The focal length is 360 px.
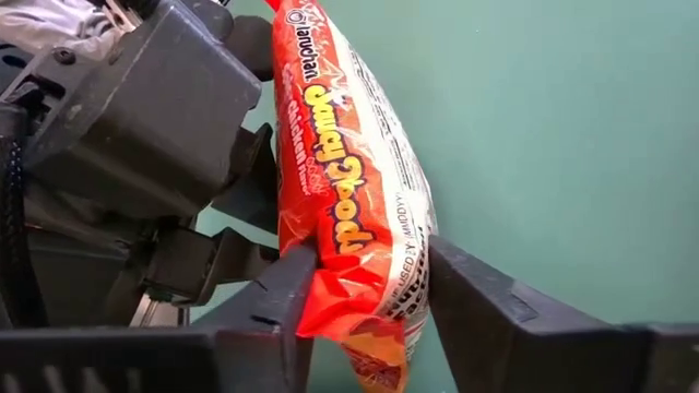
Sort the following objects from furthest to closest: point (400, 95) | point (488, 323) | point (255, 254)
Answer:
1. point (400, 95)
2. point (255, 254)
3. point (488, 323)

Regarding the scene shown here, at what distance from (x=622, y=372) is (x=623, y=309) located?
0.097m

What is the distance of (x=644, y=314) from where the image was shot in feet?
0.364

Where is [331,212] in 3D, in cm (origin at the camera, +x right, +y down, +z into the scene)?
(-0.4, 0.4, 9.2)

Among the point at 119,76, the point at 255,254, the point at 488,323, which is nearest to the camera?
the point at 488,323

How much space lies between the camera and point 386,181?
94 mm

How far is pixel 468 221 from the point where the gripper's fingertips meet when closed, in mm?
65

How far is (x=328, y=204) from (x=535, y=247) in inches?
3.60

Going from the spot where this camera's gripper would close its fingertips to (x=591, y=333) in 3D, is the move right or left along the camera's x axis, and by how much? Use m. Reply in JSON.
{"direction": "right", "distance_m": 0.019}

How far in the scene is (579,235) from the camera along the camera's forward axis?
0.421ft

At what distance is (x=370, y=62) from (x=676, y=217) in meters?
0.176

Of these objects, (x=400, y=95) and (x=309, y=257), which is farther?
(x=400, y=95)

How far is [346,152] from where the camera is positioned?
9.6 centimetres

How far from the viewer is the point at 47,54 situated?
127 millimetres

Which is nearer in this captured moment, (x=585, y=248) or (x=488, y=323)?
(x=488, y=323)

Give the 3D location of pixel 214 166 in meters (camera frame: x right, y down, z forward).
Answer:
(-0.038, -0.009, 0.100)

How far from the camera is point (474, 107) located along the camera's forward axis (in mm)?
172

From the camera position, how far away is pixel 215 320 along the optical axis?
0.192 ft

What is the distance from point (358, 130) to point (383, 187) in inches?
0.73

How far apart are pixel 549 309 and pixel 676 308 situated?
7.9 centimetres

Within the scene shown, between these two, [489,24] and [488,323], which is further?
[489,24]

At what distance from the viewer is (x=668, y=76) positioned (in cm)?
12.4

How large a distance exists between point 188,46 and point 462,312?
0.321ft

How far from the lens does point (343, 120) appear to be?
10.0 cm

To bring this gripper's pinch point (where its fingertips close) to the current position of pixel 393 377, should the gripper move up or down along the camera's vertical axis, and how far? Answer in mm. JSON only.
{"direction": "down", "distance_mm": 39}

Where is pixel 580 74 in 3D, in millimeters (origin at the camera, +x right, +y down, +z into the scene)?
(95, -50, 144)

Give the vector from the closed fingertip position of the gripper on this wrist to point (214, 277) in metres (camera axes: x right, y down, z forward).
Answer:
(-0.065, 0.014, 0.034)
